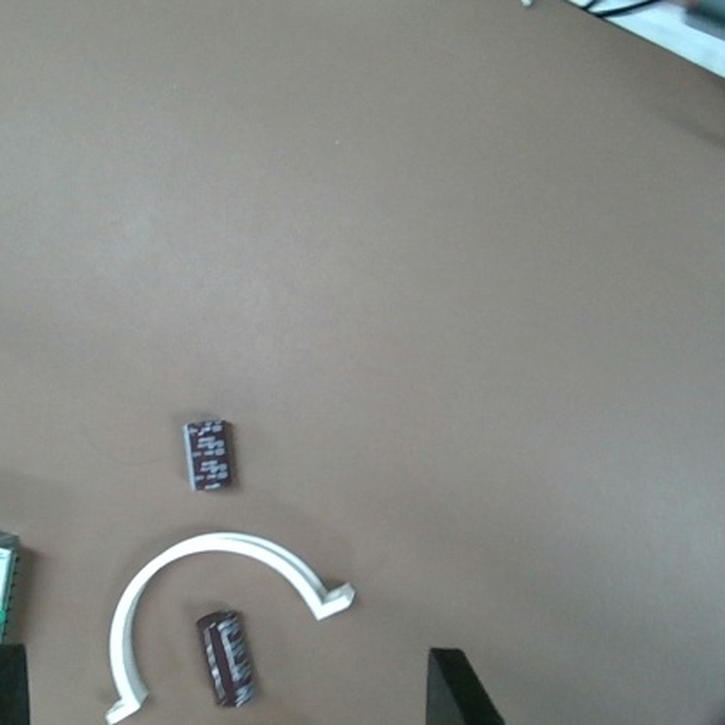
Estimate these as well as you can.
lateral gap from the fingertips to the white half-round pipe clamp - right: 5cm
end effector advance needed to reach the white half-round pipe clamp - 30cm
